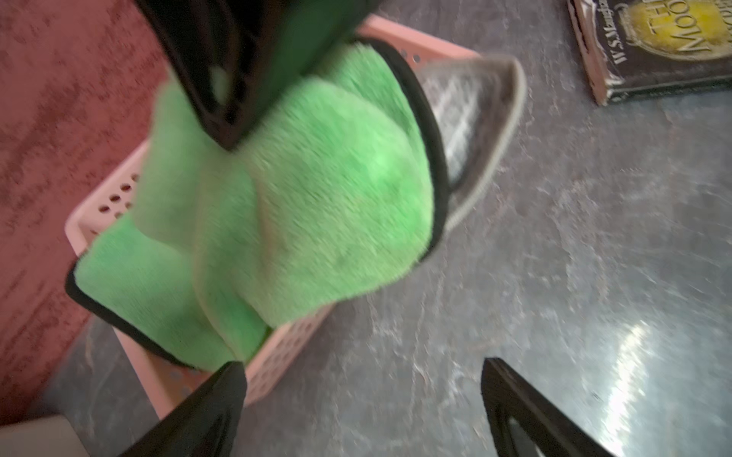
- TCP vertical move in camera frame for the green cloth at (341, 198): up
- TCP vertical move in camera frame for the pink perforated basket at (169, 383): down
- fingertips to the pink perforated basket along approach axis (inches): 2
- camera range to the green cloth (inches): 4
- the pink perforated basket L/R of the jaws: left
